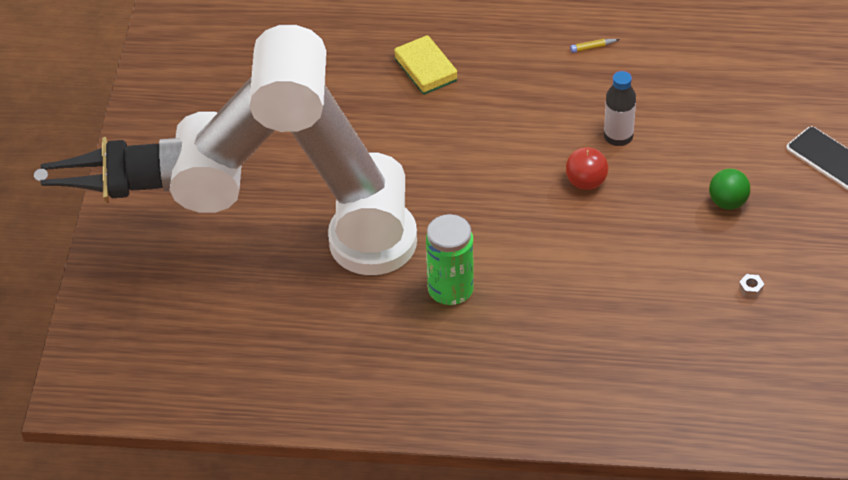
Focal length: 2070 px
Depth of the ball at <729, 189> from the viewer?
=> about 3.32 m
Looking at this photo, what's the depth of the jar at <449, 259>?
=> about 3.16 m
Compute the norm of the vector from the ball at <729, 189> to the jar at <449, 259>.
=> about 0.49 m
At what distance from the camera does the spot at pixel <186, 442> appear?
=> about 3.10 m
